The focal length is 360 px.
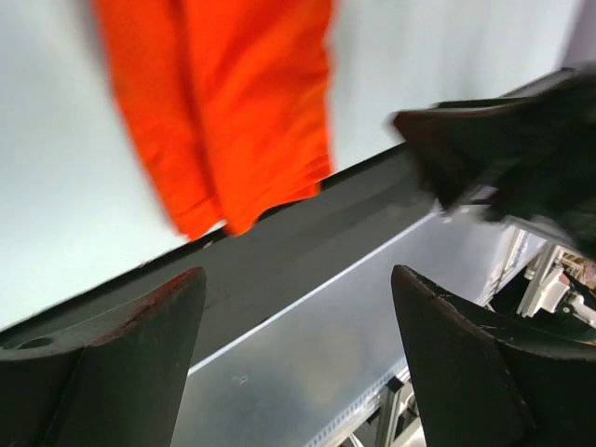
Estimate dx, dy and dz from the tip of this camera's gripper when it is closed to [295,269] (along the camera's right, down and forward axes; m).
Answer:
(0.000, 0.029, 0.219)

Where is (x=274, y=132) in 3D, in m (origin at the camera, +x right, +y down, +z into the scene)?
(-0.017, -0.066, 0.264)

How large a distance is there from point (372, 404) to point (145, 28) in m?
0.737

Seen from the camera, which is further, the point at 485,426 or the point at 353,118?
the point at 353,118

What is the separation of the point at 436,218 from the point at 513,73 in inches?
8.82

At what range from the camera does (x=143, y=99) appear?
0.202 metres

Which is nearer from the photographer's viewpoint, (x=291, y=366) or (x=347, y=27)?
(x=347, y=27)

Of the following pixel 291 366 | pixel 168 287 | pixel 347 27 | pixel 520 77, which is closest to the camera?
pixel 168 287

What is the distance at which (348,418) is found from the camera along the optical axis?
2.160 ft

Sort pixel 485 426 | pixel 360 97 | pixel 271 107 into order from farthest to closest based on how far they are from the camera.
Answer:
pixel 360 97
pixel 271 107
pixel 485 426

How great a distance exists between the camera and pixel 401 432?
736 mm

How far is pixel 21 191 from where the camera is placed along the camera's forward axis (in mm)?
195

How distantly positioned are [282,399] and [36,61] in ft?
1.438

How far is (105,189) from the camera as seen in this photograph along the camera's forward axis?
0.729 ft

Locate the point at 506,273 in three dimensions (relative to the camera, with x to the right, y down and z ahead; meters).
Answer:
(0.566, 0.137, 0.971)

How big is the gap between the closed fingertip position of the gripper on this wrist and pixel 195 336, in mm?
46

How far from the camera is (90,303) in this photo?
0.813 feet

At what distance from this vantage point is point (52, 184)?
20.3 centimetres

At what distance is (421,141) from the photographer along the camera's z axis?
231 millimetres

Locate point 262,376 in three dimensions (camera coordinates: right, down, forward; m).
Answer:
(-0.041, 0.177, 0.415)

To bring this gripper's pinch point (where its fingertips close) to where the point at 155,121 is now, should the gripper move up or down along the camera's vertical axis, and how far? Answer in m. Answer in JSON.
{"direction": "up", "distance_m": 0.078}

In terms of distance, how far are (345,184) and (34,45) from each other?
0.263 m

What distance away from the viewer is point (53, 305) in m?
0.234

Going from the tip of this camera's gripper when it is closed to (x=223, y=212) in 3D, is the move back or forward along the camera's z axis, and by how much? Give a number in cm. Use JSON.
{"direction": "forward", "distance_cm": 11.2}

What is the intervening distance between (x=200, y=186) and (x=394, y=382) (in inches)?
24.11

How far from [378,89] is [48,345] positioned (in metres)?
0.331

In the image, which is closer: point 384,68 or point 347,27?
point 347,27
